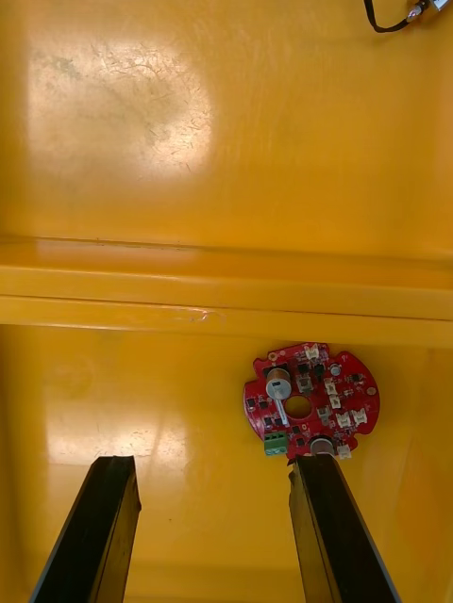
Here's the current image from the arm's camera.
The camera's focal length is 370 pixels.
- What's the depth of the spot at pixel (x=138, y=531) in this frame (cm)?
- 29.6 cm
- What's the depth of the spot at pixel (x=48, y=142) in this frame (cm)?
- 22.3 cm
- What's the depth of the spot at pixel (x=357, y=466) in this frame (cm)?
- 27.7 cm
- What's the depth of the spot at pixel (x=285, y=228) in this frame (cm)?
- 23.3 cm
- What's the depth of the spot at pixel (x=167, y=456) in this frame (cm)?
- 27.7 cm
- What's the depth of the spot at pixel (x=426, y=325) in this frame (cm)?
- 18.1 cm
- Estimate the distance between the camera and the spot at pixel (x=343, y=64). I need it in cm.
- 20.9 cm
